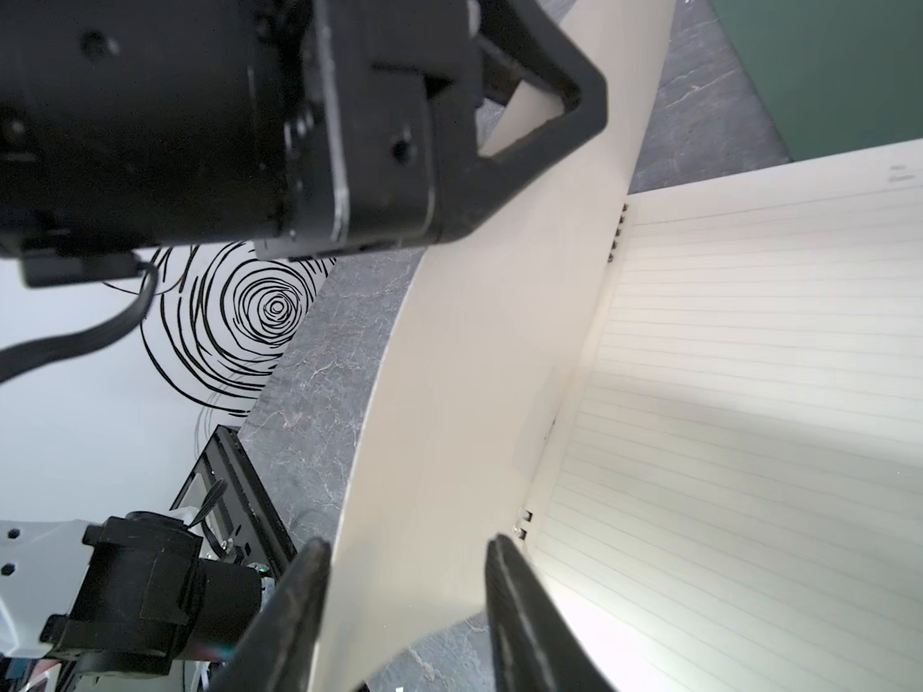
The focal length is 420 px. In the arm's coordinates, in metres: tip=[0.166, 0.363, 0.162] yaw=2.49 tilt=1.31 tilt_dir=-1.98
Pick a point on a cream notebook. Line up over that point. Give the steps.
Cream notebook: pixel (768, 502)
Going straight down, the gripper lands at: (648, 644)
Gap right in the image ≈ 0.063 m
Gap up in the image ≈ 0.039 m
Image right, in the arm's axes = (cos(yaw), sin(yaw)) = (cos(2.49), sin(2.49)) = (-0.795, 0.606)
Image up, in the arm's axes = (-sin(yaw), cos(yaw)) = (-0.606, -0.795)
Move = gap right * image right + gap up * image up = 0.063 * (-0.795, 0.606) + 0.039 * (-0.606, -0.795) = (-0.074, 0.007) m
Target = tip + move = (0.166, 0.363) + (-0.074, 0.007) = (0.092, 0.370) m
Distance to move = sqrt((-0.074)^2 + 0.007^2) = 0.074 m
Lined up already (within 0.02 m)? 0.074 >= 0.02, so no
